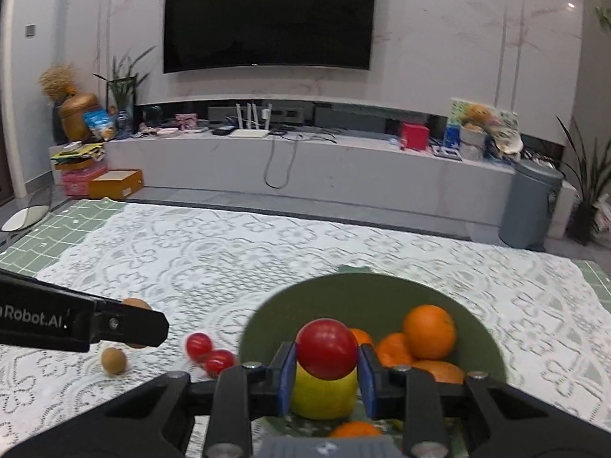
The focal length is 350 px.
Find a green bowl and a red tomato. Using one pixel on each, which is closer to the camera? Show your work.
Green bowl: pixel (373, 303), depth ≈ 32.6 cm
Red tomato: pixel (326, 345), depth ≈ 13.5 cm
Depths: 13.5 < 32.6
Closer: red tomato
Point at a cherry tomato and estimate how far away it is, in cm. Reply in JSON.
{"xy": [199, 347], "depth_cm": 31.5}
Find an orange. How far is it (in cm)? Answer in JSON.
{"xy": [430, 330], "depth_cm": 27.4}
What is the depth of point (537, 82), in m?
1.490
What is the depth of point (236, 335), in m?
0.361
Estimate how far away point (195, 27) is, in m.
1.546
